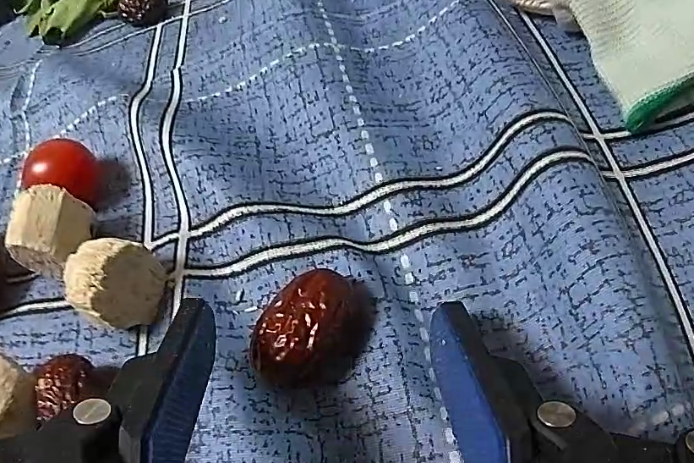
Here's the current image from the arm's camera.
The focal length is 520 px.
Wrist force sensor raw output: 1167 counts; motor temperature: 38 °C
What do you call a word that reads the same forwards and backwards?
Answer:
A palindrome
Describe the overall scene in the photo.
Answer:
A gripper is poised over a blue patterned cloth with light and dark stripes, with a shiny, wrinkled reddish-brown fruit lying ahead of it. Off to the left are rough beige chunks and a smooth round red item that looks like a cherry tomato. Some green leaves and a pale fabric item with a green edge show near the top.
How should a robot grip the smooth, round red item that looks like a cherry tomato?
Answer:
Close the jaws slowly and gently so it isn't squashed and doesn't roll away.
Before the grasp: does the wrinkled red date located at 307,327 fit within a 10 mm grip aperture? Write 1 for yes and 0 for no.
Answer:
0
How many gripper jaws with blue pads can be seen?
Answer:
Two
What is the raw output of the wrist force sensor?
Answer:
1167 counts
